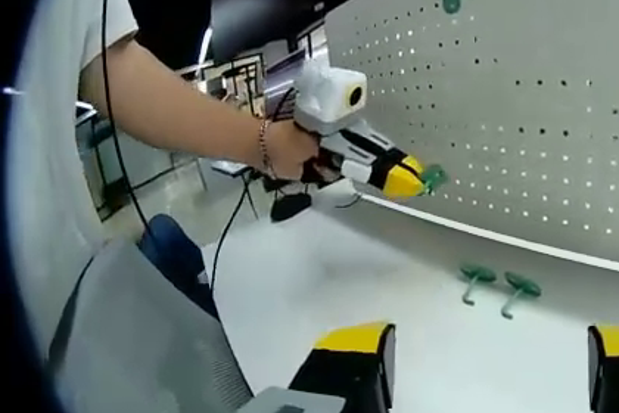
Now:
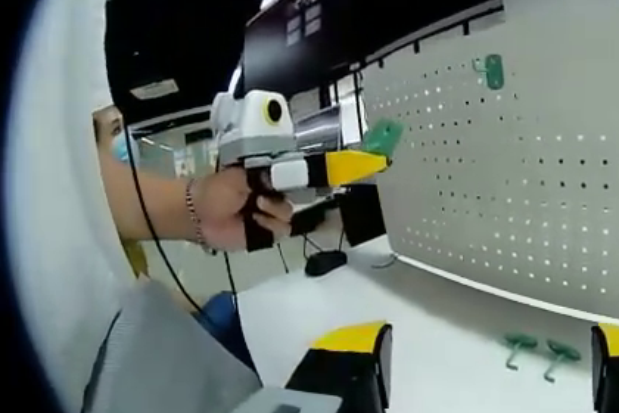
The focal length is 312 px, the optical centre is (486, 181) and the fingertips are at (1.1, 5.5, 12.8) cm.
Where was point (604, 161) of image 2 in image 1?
[569, 104]
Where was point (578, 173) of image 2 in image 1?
[543, 114]
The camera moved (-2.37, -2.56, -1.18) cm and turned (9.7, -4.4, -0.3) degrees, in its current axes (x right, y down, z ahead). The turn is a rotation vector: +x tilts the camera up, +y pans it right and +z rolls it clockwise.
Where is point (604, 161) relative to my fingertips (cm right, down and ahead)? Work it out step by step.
In image 1: (569, 104)
Lens distortion: too large to triangulate
Estimated depth ~ 31.1 cm
Right of the camera ~ 12.4 cm
Down from the camera ~ -2.1 cm
Offset = (right, down, depth) - fingertips = (12.4, -2.1, 31.1) - (1.1, 5.5, 12.8) = (11.3, -7.6, 18.3) cm
Between the fingers? no
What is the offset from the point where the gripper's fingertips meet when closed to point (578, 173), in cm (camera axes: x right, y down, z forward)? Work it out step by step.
In image 1: (543, 114)
Lens distortion: too large to triangulate
Estimated depth ~ 33.0 cm
Right of the camera ~ 10.0 cm
Down from the camera ~ -0.8 cm
Offset = (right, down, depth) - fingertips = (10.0, -0.8, 33.0) - (1.1, 5.5, 12.8) = (8.9, -6.3, 20.2) cm
Between the fingers? no
